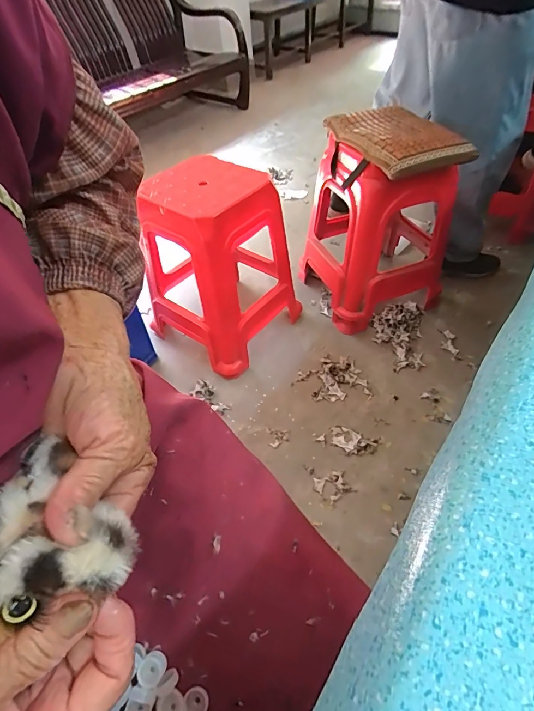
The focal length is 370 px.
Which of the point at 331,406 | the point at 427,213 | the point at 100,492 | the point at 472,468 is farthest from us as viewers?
the point at 427,213

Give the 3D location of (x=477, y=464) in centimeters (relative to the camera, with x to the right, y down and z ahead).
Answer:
(9.2, 4.8, 16.4)

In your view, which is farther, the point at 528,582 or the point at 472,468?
the point at 472,468

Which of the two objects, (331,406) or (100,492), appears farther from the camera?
(331,406)

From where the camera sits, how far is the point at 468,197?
1.266 meters

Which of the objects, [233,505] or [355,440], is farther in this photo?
[355,440]

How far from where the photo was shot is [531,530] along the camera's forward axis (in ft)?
0.470

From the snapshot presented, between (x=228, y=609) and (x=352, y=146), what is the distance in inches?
42.14

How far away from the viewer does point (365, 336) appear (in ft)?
4.077

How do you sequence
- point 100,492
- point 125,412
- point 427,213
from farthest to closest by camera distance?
point 427,213 → point 125,412 → point 100,492

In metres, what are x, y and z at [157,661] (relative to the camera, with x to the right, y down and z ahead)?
(-0.075, 0.211, 0.258)

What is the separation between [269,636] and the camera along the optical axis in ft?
0.814

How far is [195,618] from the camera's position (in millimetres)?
260

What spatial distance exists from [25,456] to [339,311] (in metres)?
1.115

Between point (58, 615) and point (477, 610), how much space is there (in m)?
0.170

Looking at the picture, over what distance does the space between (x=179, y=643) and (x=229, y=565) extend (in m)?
0.062

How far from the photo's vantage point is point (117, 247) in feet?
0.860

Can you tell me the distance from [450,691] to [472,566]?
3.9 cm

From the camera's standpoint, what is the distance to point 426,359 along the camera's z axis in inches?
46.31

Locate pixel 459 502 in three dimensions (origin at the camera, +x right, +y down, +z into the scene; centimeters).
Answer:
(7.9, 6.1, 15.4)

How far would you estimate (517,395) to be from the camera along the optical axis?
0.596 ft

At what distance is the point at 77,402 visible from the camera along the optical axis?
0.675 ft

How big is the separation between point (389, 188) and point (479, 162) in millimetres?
450
